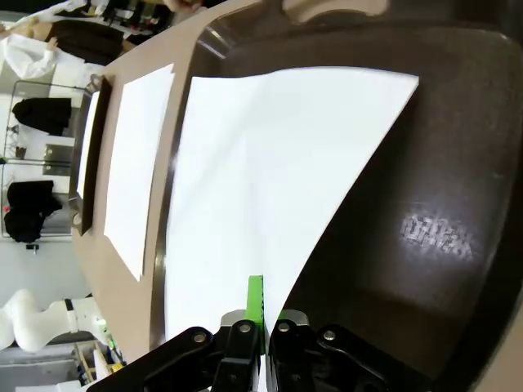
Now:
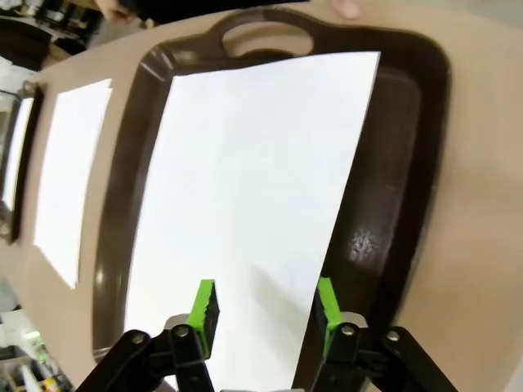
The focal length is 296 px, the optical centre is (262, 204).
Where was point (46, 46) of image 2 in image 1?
[119, 43]
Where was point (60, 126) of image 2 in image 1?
[127, 117]
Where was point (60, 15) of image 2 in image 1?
[130, 12]
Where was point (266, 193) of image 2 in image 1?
[344, 182]
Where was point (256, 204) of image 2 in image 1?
[331, 196]
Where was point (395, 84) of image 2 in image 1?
[493, 44]
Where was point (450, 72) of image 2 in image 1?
out of view
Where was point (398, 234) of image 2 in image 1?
[506, 240]
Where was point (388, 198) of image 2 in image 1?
[496, 191]
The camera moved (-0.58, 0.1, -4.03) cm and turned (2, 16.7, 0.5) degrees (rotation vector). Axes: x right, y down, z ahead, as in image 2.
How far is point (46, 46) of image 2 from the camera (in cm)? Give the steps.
In image 1: (119, 43)
Lens distortion: too large to triangulate
Depth by eye ≈ 149.0 cm
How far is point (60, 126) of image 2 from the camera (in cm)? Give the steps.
In image 1: (127, 117)
Lens distortion: too large to triangulate
Depth by eye ≈ 42.2 cm
